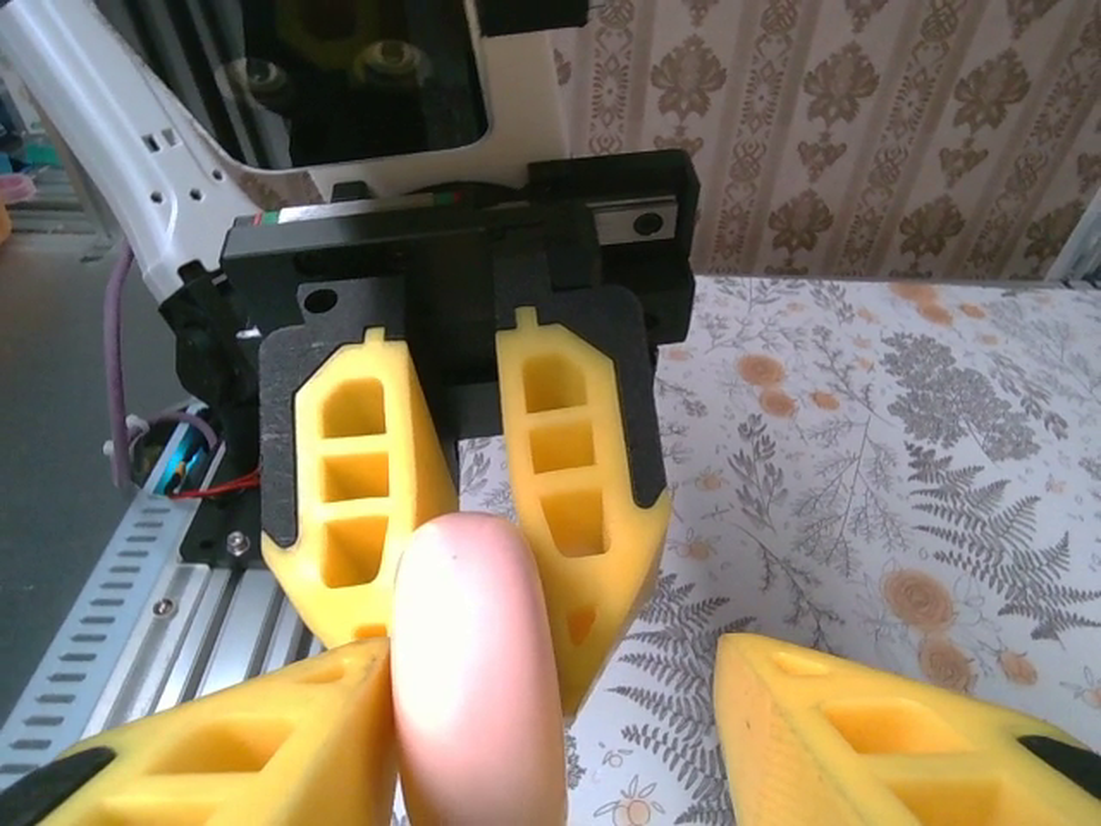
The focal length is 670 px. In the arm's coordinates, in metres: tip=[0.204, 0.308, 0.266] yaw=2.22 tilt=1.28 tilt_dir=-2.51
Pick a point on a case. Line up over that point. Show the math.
Case: at (479, 680)
Where the gripper would land: (564, 668)
Error right in the image ≈ -0.011 m
Error up in the image ≈ -0.009 m
Image right, in the arm's axes = (cos(yaw), sin(yaw)) = (cos(2.22), sin(2.22)) = (-0.605, 0.797)
Image up, in the arm's axes = (-sin(yaw), cos(yaw)) = (-0.797, -0.605)
Move = error right × image right + error up × image up = -0.011 × (-0.605, 0.797) + (-0.009) × (-0.797, -0.605) = (0.014, -0.003) m
Target = tip + move = (0.204, 0.308) + (0.014, -0.003) = (0.218, 0.305) m
Distance to move = √(0.014² + (-0.003)²) = 0.014 m
Lined up already (within 0.02 m)? 0.014 < 0.02, so yes
